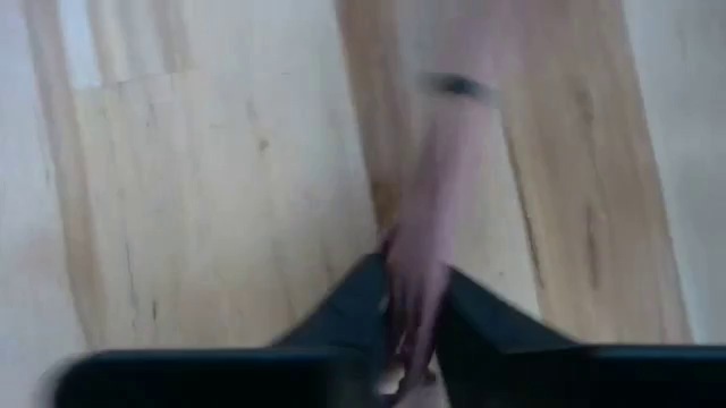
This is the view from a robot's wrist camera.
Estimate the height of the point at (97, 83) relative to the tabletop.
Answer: 0 inches
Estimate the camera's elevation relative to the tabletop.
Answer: 4 inches
